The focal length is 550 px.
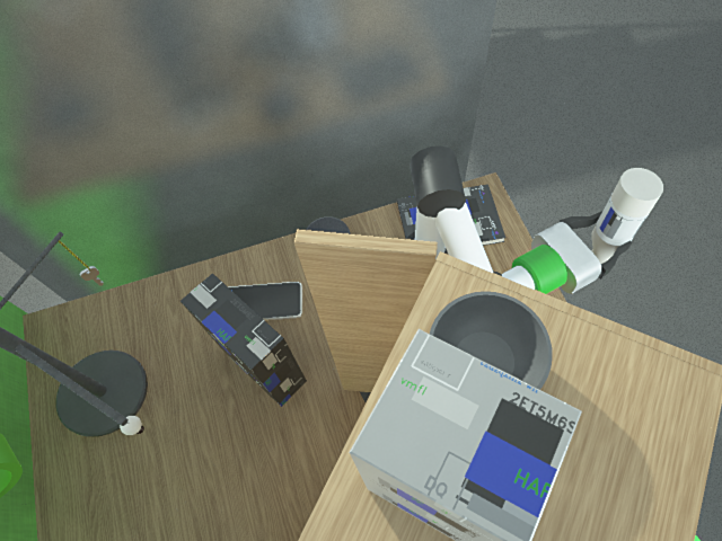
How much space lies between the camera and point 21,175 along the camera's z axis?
931 mm

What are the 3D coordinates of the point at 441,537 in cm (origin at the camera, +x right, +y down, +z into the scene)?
(5.5, 18.2, 37.6)

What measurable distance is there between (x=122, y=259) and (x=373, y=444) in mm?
1083

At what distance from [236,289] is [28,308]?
3.807ft

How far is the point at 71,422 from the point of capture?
92.2 centimetres

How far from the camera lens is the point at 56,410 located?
3.066 ft

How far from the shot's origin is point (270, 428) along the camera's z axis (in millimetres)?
909

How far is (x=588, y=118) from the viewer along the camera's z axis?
2.06 m

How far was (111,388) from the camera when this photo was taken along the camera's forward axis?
0.94 metres

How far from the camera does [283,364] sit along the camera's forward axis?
0.81 m

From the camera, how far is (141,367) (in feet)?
3.14

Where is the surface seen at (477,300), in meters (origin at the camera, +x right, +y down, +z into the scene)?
(0.091, 0.023, 0.423)

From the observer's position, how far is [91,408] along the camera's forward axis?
0.93 m

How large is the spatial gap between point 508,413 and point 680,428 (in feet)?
0.76

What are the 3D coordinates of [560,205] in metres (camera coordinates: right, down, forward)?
(0.698, -0.227, 1.894)

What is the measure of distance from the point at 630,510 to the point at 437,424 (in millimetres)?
221

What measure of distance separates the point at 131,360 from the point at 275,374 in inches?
11.79
